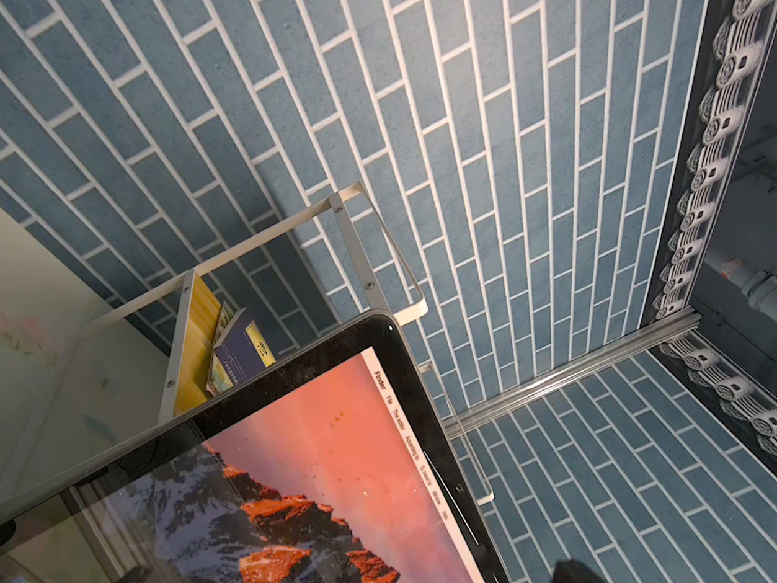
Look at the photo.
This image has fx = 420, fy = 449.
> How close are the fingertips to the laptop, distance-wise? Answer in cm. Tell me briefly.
Estimated at 11.0 centimetres.
